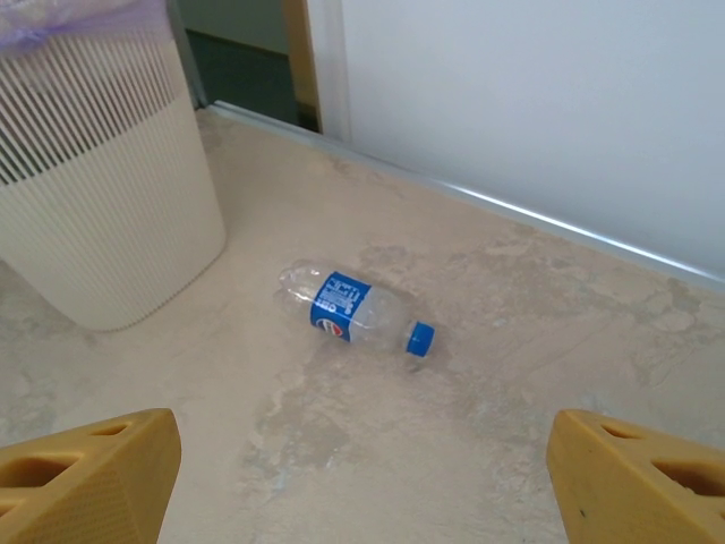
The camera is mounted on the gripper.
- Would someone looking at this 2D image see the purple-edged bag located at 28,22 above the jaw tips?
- Yes.
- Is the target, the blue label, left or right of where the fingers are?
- Left.
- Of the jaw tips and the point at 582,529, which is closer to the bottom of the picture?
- The point at 582,529.
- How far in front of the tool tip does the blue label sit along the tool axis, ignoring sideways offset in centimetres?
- 29.7 cm.
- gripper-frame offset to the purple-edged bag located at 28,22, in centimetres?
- Left 20.7 cm; up 8.5 cm; forward 24.1 cm.
